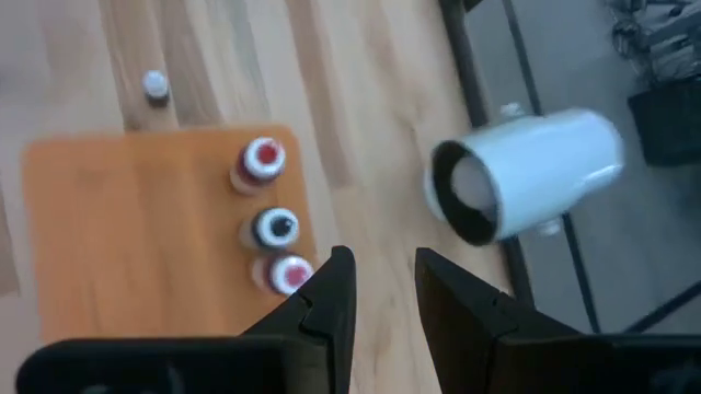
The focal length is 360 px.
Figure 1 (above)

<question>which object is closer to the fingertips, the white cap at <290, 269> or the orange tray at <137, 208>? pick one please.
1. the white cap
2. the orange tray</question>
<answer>1. the white cap</answer>
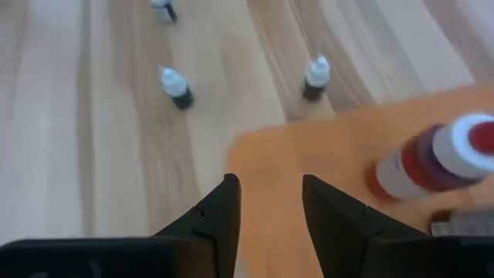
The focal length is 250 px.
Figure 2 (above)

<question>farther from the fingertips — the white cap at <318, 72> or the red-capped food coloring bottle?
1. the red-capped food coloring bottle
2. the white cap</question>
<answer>2. the white cap</answer>
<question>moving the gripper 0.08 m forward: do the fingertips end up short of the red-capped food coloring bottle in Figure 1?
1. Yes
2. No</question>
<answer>1. Yes</answer>
